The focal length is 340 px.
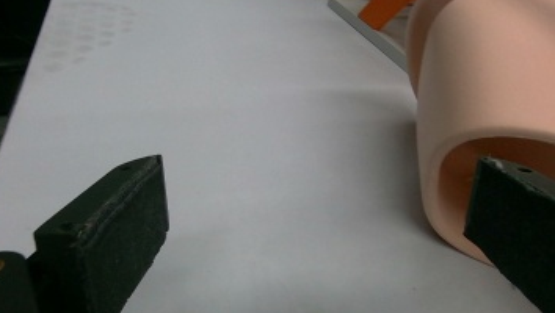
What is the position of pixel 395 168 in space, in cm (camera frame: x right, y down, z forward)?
(7.1, 0.7, 20.3)

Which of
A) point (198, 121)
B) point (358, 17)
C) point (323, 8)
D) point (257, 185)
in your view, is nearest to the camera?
point (257, 185)

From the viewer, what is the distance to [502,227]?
82mm

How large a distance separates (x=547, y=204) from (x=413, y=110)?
200mm

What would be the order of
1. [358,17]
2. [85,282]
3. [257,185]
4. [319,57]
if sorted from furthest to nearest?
1. [358,17]
2. [319,57]
3. [257,185]
4. [85,282]

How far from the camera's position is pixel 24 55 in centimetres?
154.7

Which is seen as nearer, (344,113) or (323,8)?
(344,113)

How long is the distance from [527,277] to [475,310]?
0.260ft

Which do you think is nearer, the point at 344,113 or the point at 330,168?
the point at 330,168

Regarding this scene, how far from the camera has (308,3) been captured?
411 mm

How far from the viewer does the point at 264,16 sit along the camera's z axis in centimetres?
35.7

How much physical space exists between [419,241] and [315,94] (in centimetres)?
13.1

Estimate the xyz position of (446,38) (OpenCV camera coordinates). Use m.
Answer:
(0.079, -0.055, 0.155)

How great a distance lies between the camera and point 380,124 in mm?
236

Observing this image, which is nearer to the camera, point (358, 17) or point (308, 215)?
point (308, 215)

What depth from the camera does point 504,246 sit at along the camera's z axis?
0.269 ft

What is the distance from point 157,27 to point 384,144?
21.7 centimetres

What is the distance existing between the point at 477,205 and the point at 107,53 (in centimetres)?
25.4

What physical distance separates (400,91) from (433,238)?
0.487 feet

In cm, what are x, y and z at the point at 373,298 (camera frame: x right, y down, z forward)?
(3.9, 5.8, 13.9)

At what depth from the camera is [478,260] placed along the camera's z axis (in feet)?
0.524

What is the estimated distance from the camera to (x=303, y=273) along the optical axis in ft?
0.468

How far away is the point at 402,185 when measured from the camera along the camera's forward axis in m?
0.192
